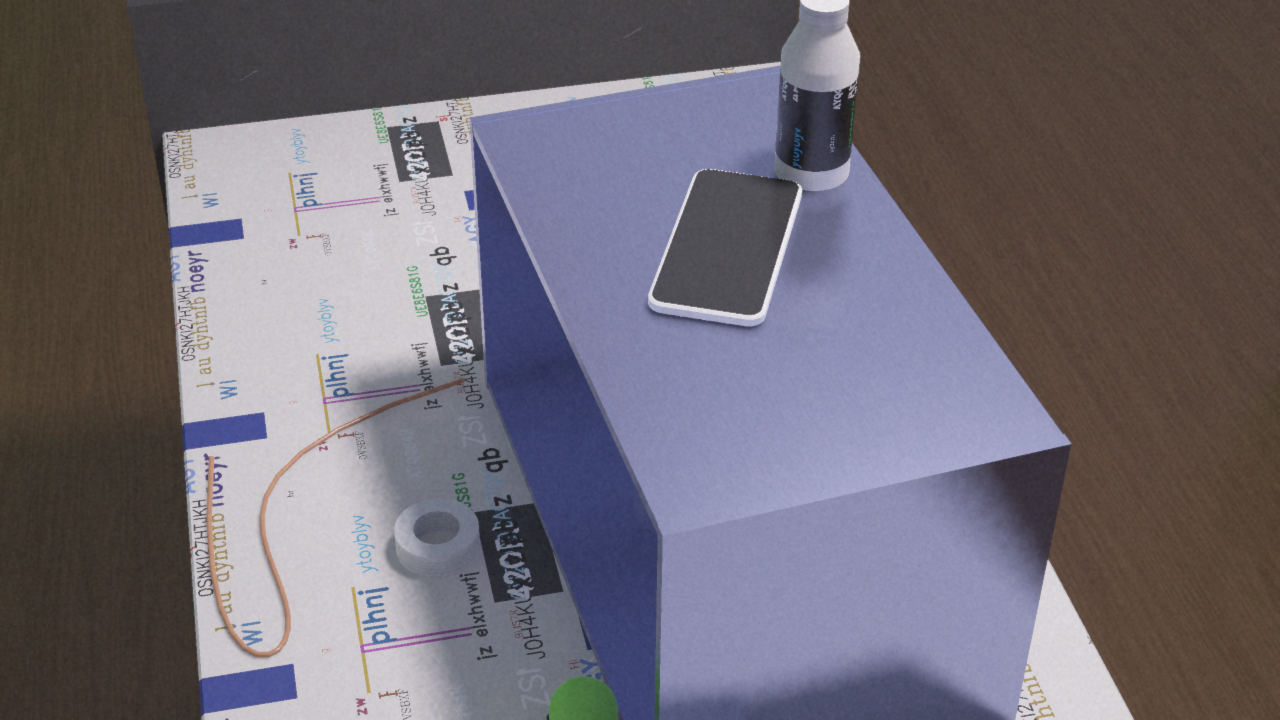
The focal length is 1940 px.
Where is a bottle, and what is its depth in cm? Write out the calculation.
Location: (817, 97)
Edges: (779, 92), (855, 97)
Apparent span = √((855 - 779)² + (97 - 92)²) = 76 px
Actual span ≈ 4.8 cm
Distance from the camera = focal length · actual span / apparent span = 1940 · 4.8 / 76 = 122.5 cm
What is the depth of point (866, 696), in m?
1.158
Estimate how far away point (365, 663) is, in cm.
125.7
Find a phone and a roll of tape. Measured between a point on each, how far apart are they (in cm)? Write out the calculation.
Phone: at (726, 248), depth ≈ 119.3 cm
Roll of tape: at (437, 554), depth ≈ 130.6 cm
Gap across the image ≈ 27.5 cm
Depth gap = 130.6 - 119.3 = 11.3 cm
Distance = √(gap across the image² + depth gap²) = √(27.5² + 11.3²) = 29.7 cm
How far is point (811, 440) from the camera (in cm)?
107.2
